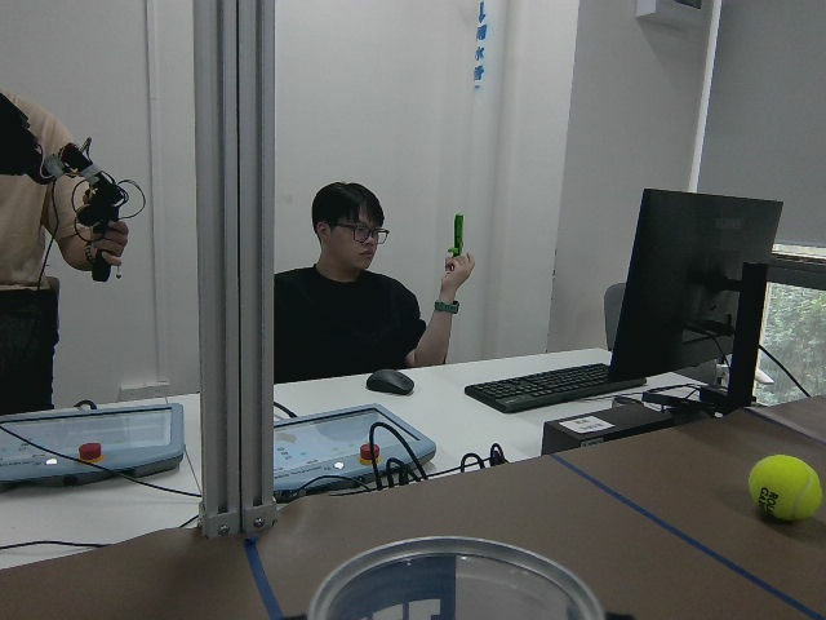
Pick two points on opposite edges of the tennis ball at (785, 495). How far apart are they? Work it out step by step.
Actual span ≈ 6.6 cm
Opposite edges: (785, 455), (785, 519)
Span in pixels = 519 - 455 = 64 px
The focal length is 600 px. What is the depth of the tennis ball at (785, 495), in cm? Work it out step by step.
Depth = focal length × actual span / span in pixels = 600 × 6.6 / 64 = 61.9 cm
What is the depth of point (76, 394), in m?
2.281
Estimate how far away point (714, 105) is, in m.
2.576
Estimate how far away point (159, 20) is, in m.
2.162
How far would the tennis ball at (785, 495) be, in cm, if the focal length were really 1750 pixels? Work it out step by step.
Depth = focal length × actual span / span in pixels = 1750 × 6.6 / 64 = 180.5 cm
